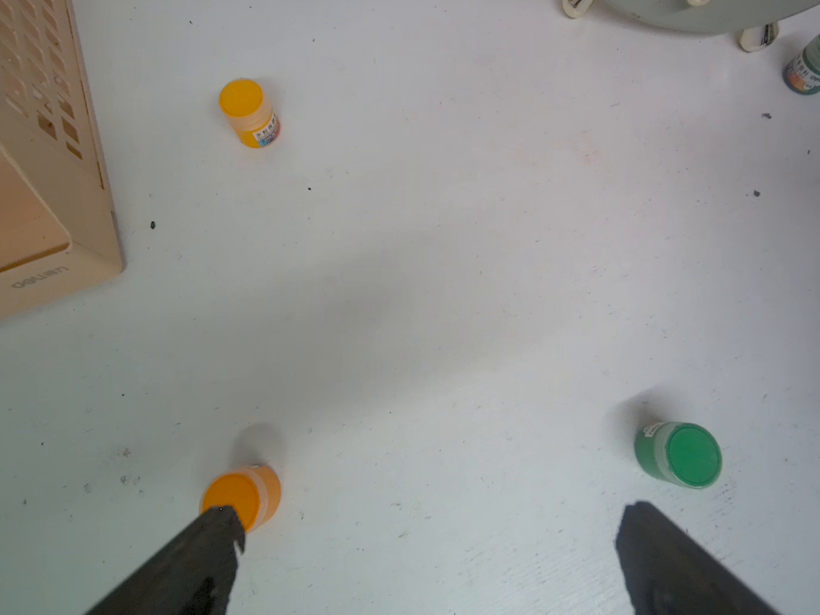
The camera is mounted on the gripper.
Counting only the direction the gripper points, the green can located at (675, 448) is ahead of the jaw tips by 0.104 m.
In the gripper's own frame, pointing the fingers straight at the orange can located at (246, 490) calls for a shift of 0.101 m to the left and 0.099 m down.
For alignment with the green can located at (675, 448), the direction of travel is right.
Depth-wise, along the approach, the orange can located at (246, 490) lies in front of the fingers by 0.087 m.
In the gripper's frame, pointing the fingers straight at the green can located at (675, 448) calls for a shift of 0.138 m to the right and 0.087 m down.
